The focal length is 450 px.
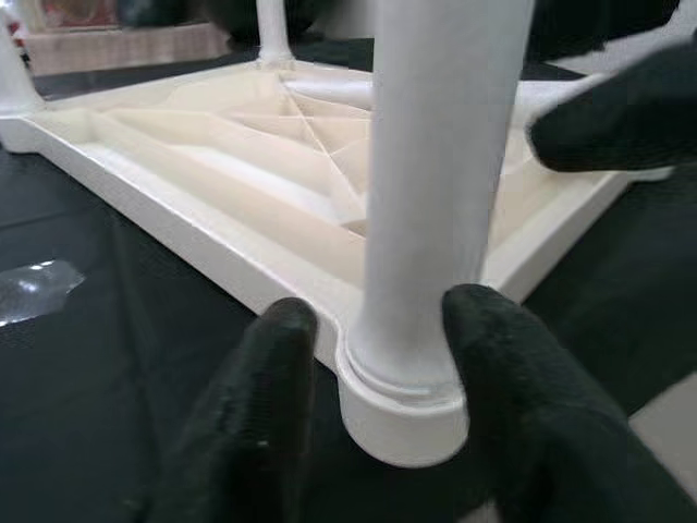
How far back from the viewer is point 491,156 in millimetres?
107

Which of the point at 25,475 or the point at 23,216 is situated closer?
the point at 25,475

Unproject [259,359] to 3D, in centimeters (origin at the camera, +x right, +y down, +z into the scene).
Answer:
(-1.5, 1.6, 7.4)

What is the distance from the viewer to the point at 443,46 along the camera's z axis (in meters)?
0.094

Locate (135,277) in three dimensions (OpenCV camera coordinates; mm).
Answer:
(-118, 8, 243)

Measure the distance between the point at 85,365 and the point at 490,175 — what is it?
0.610 ft

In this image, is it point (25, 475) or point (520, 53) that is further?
point (25, 475)

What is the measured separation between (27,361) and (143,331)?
4.8 cm

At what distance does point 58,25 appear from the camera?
89.7 centimetres

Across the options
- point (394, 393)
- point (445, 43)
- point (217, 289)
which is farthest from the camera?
point (217, 289)

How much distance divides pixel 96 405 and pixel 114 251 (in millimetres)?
112

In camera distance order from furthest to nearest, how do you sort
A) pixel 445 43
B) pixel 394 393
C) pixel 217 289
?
pixel 217 289 > pixel 394 393 > pixel 445 43

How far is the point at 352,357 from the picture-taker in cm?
14.4

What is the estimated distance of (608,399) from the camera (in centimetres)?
6.1

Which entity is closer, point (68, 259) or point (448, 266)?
point (448, 266)

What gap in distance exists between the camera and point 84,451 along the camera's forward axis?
0.537ft

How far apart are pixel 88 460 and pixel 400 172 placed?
153 mm

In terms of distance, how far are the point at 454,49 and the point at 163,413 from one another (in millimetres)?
167

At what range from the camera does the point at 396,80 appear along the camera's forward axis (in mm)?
101

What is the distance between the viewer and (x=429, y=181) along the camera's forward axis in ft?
0.351

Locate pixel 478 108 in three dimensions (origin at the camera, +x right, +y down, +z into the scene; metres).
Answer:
(0.029, -0.035, 0.100)

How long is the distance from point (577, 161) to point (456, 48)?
0.042m

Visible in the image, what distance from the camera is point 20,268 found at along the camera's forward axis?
25.0cm
